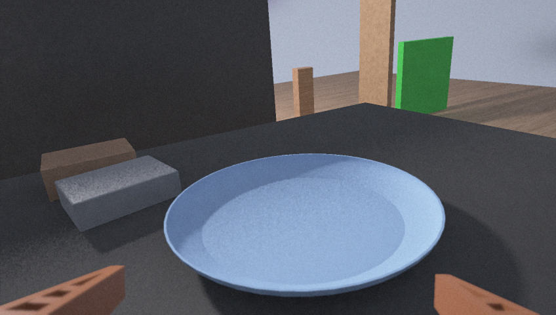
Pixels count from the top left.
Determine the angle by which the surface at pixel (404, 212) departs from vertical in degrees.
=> 70
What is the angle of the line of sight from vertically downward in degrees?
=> 70
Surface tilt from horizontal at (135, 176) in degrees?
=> 0
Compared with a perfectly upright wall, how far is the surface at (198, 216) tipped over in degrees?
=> 67
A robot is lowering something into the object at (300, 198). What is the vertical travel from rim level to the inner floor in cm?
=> 1.6
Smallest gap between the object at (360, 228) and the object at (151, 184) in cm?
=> 2.7
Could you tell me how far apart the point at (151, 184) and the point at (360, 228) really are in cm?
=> 17.9
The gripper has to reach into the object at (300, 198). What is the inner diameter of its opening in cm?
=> 19.0
